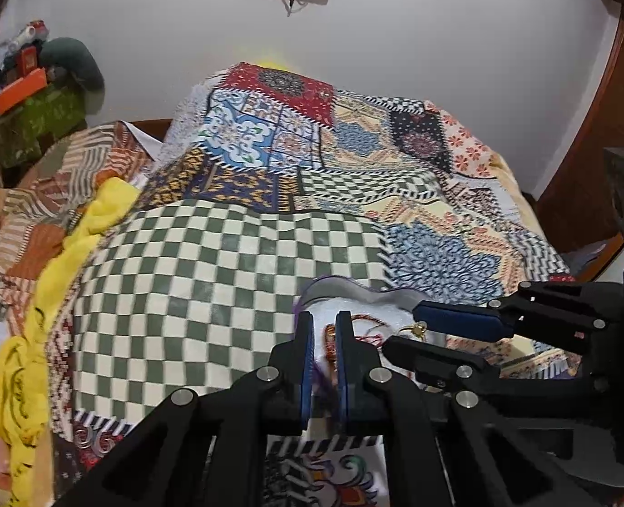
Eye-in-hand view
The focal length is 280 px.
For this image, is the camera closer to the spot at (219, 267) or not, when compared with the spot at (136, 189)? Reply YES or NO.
YES

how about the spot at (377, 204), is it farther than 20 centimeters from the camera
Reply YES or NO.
YES

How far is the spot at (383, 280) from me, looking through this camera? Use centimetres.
22.3 centimeters

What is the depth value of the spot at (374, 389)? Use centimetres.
7.2 centimeters

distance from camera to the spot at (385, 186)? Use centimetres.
34.4 centimeters

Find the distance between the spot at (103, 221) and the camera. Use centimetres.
30.5 centimeters

